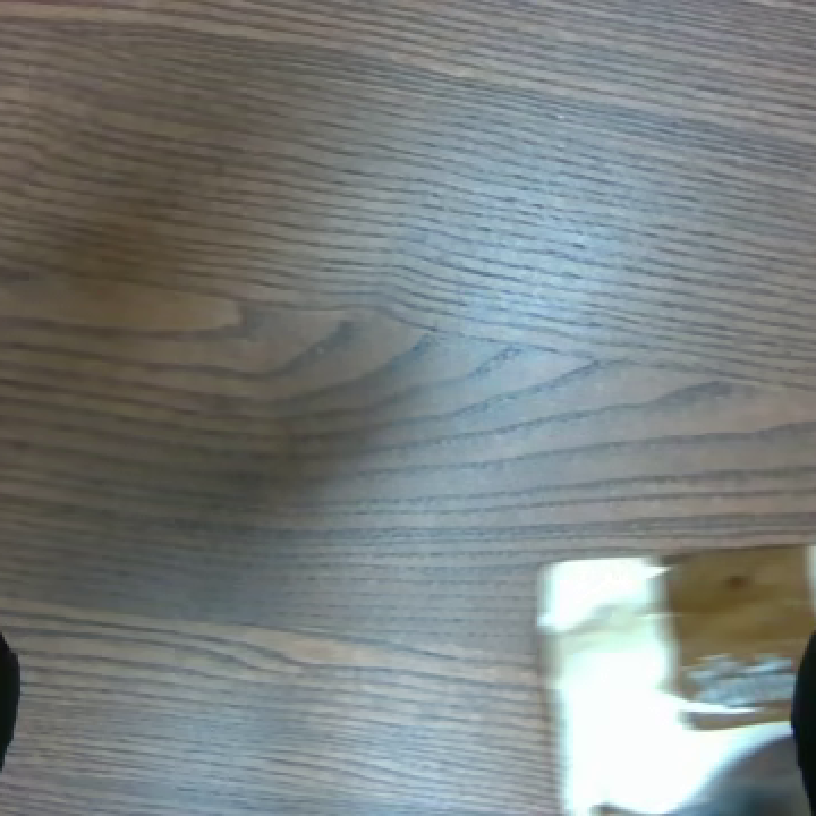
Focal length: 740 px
Along the approach vector, what's the offset from the TCP to the packet, in inches? Round it. Format: JSON
Answer:
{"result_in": 6}
how much do we shift the wrist sideways to center the fingers on the packet
Give it in inches. Round it. Format: JSON Positive means right.
Answer:
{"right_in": 5}
